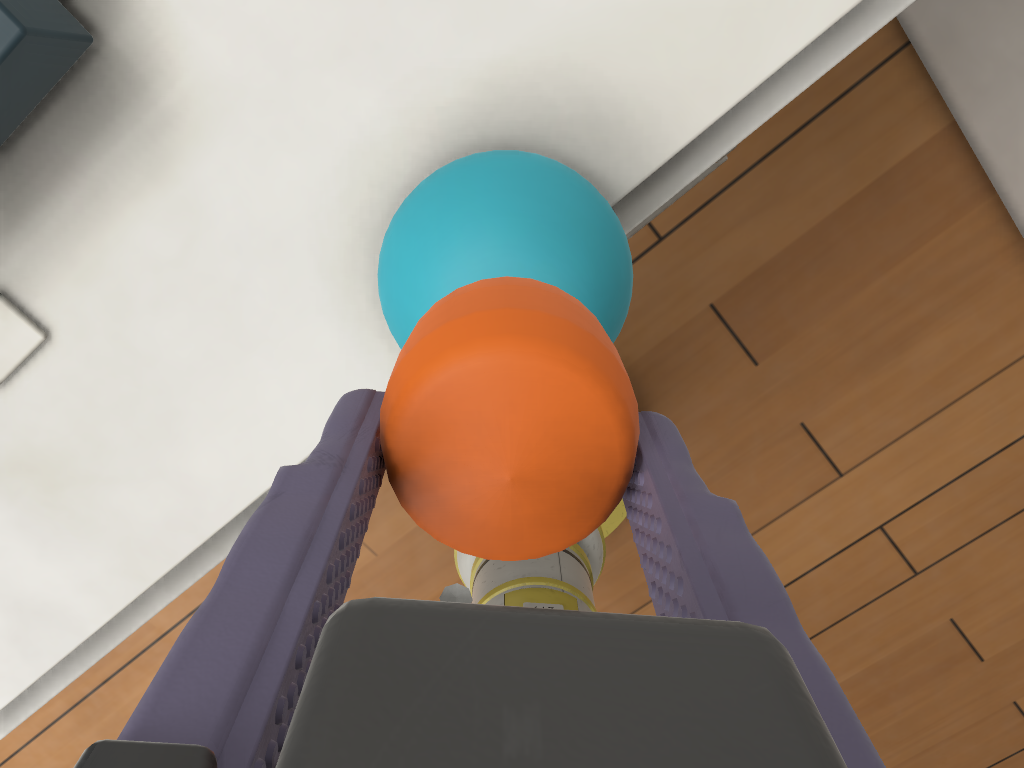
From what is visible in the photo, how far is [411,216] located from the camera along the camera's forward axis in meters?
0.27

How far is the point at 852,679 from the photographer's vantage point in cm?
149.9

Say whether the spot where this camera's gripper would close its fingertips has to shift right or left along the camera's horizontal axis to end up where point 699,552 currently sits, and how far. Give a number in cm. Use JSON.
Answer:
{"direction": "right", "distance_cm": 3.1}

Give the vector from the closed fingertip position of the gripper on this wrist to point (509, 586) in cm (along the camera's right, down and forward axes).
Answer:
(-0.1, 21.8, 66.1)

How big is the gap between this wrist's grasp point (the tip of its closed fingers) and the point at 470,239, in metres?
0.11

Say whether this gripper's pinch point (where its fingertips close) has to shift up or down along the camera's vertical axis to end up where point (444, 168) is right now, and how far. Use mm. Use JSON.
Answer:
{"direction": "up", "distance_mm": 94}

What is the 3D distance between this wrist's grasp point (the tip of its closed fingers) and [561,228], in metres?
0.11

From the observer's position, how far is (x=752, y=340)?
122.4cm

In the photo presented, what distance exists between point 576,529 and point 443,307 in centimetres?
5.4

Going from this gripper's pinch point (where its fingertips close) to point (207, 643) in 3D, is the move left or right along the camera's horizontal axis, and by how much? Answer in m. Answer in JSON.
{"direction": "left", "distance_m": 0.035}

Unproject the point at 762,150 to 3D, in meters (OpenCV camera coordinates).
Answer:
(0.381, -0.355, 1.111)

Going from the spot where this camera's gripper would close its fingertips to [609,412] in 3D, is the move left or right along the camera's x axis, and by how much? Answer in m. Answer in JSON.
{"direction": "right", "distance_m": 0.019}

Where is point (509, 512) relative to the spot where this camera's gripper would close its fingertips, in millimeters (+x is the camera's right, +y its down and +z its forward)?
(1, 13, -29)

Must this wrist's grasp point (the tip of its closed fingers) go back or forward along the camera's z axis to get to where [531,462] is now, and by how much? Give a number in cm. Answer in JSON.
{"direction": "back", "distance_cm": 3.4}

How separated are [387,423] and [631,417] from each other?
4.7 centimetres

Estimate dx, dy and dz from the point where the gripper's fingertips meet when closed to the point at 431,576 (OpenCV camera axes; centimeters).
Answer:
(-15.2, 35.6, 122.6)

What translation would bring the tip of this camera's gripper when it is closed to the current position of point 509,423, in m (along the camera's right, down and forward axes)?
(0.001, -0.004, -0.036)

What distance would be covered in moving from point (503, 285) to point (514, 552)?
0.06 metres

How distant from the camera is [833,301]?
3.938 feet

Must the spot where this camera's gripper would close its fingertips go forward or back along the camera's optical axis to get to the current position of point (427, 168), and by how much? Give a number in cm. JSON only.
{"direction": "forward", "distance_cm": 14.3}
